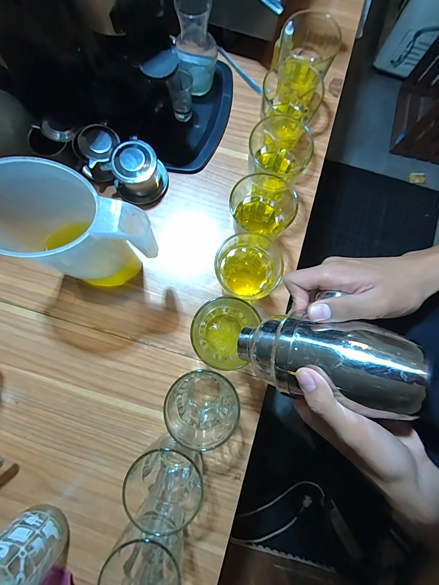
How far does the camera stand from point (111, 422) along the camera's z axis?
44.1 cm

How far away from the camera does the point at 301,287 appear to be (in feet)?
0.89

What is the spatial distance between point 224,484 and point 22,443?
0.32 meters

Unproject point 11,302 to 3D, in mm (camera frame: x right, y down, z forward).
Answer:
(-344, 17, 464)

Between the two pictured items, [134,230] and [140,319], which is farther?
[140,319]

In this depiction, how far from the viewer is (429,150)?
1647 millimetres

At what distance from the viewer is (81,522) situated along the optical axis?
0.42 meters

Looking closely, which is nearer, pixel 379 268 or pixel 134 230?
pixel 379 268

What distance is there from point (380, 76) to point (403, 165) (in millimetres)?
601

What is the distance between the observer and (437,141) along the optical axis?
157.5 cm

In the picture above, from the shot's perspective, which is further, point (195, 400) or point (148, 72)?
point (195, 400)

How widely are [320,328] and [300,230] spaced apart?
29.7 cm

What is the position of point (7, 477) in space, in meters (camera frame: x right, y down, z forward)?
(-0.324, 0.282, 0.427)

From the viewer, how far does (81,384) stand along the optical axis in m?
0.45

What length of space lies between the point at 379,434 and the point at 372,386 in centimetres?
3.5

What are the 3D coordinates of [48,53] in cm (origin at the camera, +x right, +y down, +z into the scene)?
(-26.1, -36.6, 42.8)

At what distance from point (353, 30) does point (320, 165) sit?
1.018ft

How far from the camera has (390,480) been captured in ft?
0.69

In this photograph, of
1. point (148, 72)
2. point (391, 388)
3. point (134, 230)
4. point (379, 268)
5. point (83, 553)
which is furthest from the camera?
point (83, 553)

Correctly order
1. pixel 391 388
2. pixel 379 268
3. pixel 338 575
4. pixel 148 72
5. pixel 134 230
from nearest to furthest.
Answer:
pixel 391 388
pixel 379 268
pixel 134 230
pixel 148 72
pixel 338 575

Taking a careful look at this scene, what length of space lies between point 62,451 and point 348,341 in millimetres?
453

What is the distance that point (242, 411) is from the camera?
446 mm

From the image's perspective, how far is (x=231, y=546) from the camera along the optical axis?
49.35 inches
